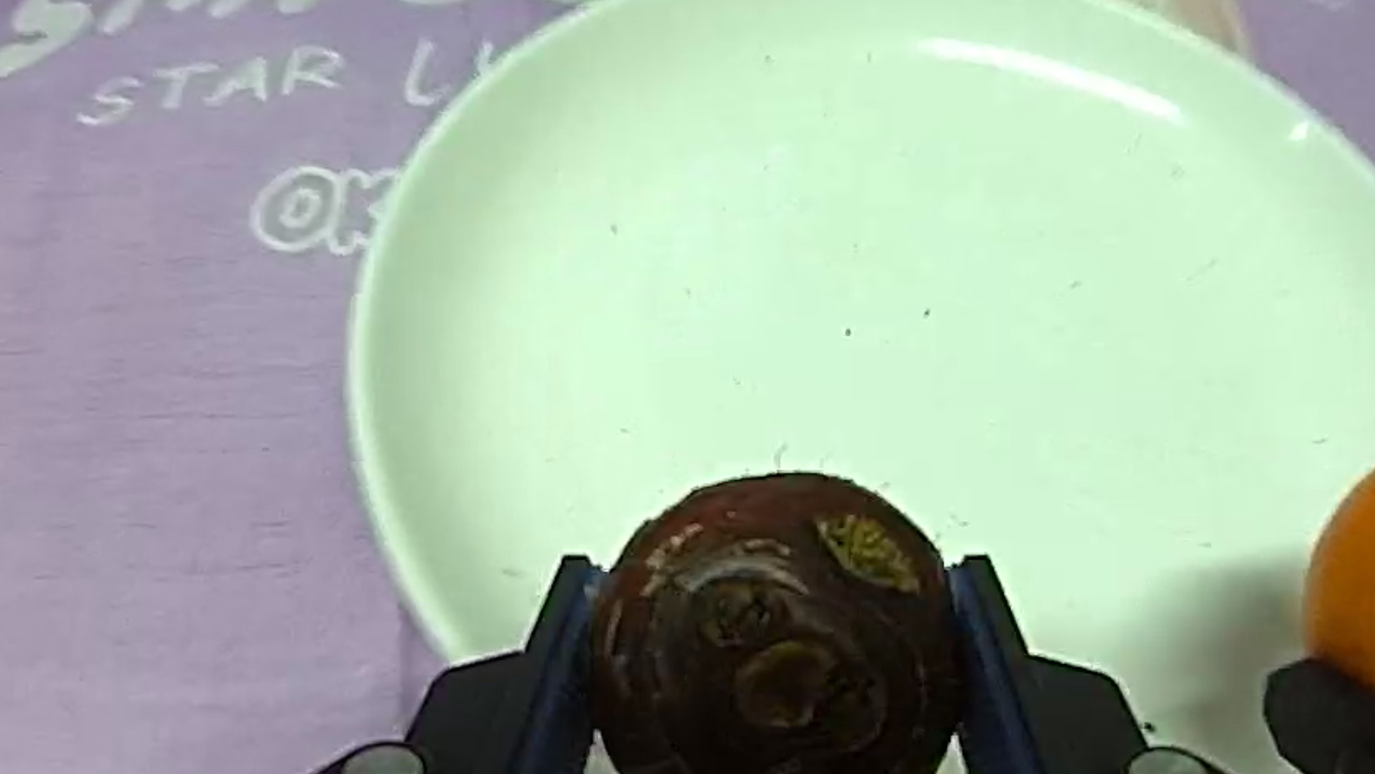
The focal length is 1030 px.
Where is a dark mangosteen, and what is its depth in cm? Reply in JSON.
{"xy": [774, 667], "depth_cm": 9.5}
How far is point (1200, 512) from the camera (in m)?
0.205
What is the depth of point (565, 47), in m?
0.244
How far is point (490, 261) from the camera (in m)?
0.217
